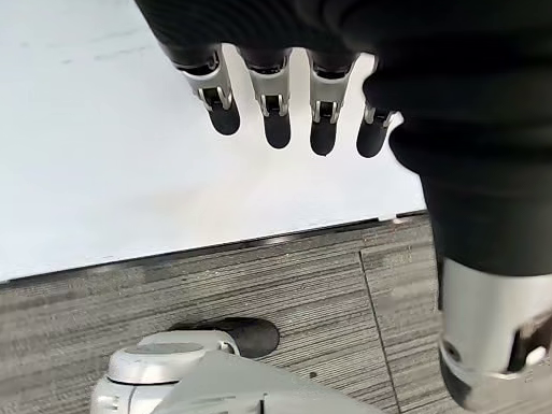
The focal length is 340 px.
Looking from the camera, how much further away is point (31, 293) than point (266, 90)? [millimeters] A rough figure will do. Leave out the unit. 368
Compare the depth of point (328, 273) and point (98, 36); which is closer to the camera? point (98, 36)
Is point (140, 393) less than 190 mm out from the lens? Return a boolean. False
